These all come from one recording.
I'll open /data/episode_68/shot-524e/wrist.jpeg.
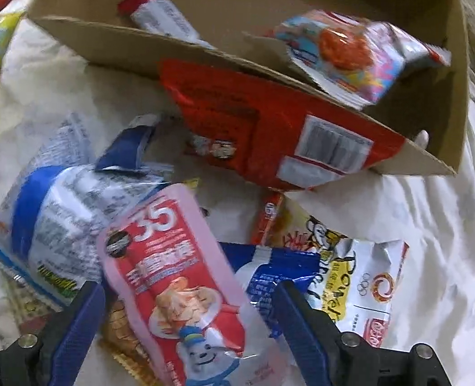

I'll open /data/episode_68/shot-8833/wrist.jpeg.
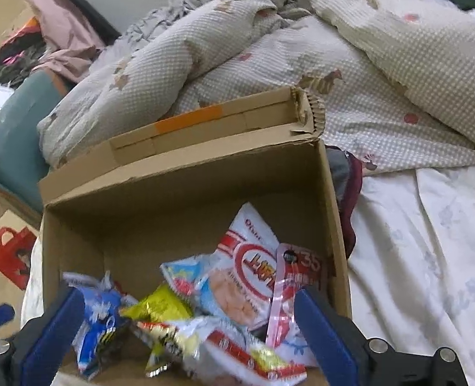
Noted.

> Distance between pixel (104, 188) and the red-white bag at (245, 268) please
~14.6 cm
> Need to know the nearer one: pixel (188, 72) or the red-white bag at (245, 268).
the red-white bag at (245, 268)
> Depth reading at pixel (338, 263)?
~18.2 cm
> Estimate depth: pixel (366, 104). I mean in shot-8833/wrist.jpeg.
~37.8 cm
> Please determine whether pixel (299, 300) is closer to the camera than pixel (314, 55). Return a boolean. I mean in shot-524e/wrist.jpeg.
true
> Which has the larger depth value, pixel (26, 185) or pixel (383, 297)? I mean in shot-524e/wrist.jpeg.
pixel (383, 297)
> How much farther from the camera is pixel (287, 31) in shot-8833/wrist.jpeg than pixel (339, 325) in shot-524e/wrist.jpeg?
33.5 cm
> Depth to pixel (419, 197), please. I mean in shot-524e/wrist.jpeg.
~21.2 cm
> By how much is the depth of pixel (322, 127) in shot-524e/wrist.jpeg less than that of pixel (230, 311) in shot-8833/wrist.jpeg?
10.2 cm
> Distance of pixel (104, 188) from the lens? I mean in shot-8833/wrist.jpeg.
~23.1 cm
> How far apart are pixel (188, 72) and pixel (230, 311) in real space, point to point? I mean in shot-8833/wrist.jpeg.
~38.5 cm
